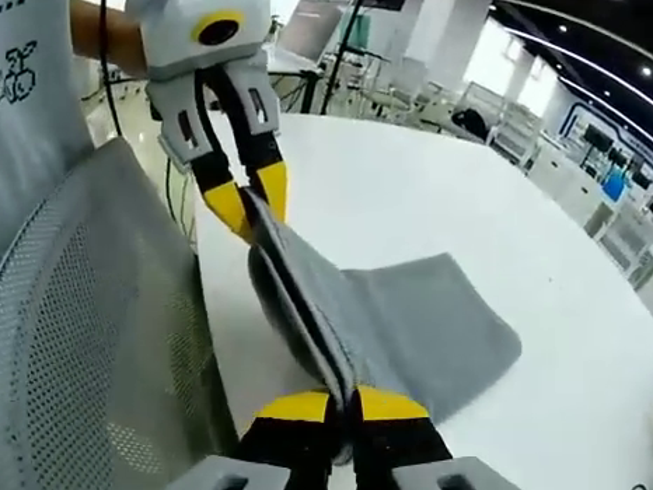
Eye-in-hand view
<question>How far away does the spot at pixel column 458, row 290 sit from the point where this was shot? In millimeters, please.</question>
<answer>379</answer>
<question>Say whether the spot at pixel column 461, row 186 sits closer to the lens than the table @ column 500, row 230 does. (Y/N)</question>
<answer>N.</answer>
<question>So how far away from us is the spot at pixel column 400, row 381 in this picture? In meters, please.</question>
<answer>0.262</answer>
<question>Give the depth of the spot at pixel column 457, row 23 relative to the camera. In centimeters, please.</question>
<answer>311.7</answer>
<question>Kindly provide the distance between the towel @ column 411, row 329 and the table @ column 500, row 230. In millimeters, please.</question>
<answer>393</answer>
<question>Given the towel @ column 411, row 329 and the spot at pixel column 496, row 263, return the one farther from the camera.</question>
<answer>spot at pixel column 496, row 263</answer>
